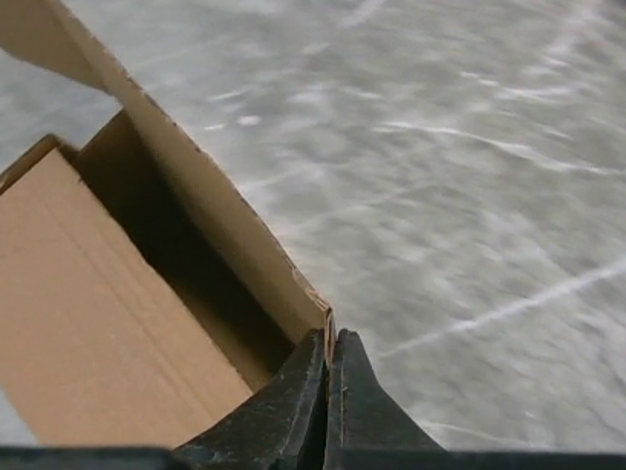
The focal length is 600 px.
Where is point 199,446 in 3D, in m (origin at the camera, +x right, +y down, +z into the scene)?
(-0.015, 0.028, 0.079)

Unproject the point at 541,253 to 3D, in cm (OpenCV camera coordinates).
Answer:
(11.4, 0.9, 29.3)

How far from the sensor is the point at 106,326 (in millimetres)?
179

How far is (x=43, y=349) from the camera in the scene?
0.591ft

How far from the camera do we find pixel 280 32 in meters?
0.339

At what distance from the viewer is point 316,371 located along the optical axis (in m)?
0.112

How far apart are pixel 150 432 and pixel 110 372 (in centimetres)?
2.1

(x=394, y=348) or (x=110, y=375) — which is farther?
(x=394, y=348)

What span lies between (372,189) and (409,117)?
0.046m

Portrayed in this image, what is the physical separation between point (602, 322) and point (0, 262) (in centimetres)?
25.5

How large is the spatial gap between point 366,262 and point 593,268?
0.113 metres

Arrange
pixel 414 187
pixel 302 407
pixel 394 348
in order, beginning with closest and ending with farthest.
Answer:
1. pixel 302 407
2. pixel 394 348
3. pixel 414 187

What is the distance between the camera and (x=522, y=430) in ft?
0.871

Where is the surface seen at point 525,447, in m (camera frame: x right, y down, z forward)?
(0.097, 0.097, 0.263)

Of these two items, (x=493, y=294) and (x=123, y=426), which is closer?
(x=123, y=426)

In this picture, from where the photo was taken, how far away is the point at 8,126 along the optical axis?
327mm

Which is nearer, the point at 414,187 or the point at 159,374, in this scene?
the point at 159,374

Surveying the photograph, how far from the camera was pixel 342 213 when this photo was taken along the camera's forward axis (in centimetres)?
30.4

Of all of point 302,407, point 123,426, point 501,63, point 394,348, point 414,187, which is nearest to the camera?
point 302,407

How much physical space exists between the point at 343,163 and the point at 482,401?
137 millimetres

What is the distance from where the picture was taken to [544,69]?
32.6 centimetres

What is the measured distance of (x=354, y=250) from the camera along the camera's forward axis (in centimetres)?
29.7

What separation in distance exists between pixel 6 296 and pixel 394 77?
0.728 feet
